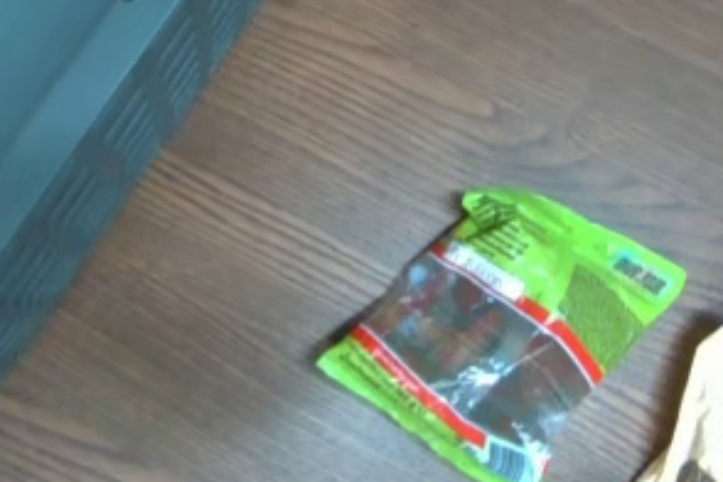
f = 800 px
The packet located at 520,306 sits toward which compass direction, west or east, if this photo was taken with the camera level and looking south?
west

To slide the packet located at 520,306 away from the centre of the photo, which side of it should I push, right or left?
left

